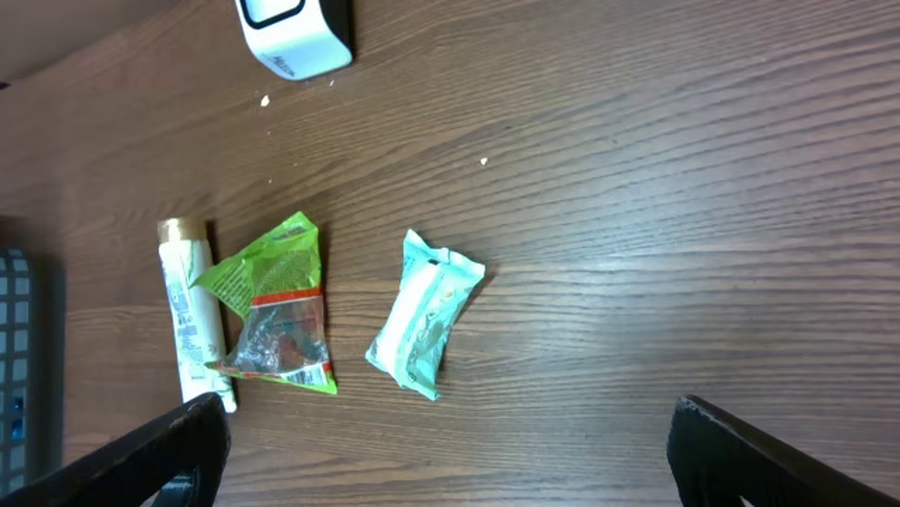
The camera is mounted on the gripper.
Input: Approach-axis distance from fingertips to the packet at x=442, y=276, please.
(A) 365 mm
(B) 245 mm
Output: (B) 245 mm
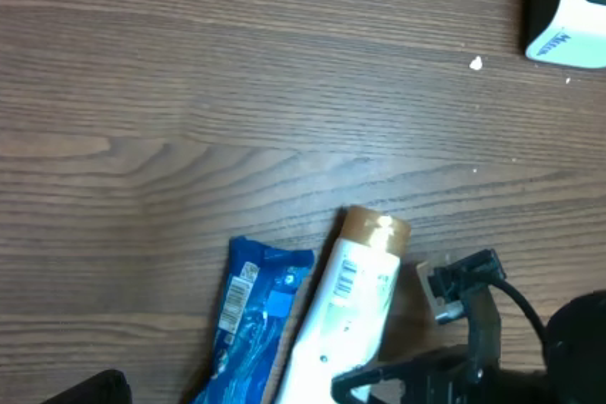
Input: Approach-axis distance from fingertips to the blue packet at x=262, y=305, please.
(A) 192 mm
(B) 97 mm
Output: (A) 192 mm
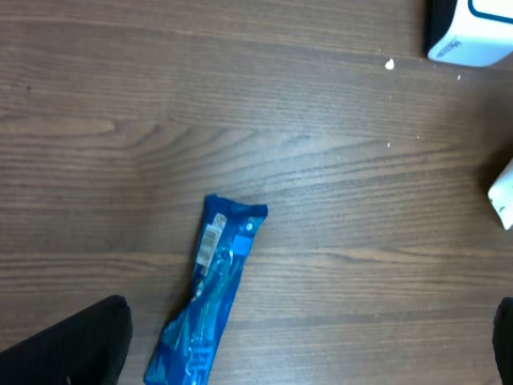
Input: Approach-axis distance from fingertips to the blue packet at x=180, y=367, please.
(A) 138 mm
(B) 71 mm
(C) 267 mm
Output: (A) 138 mm
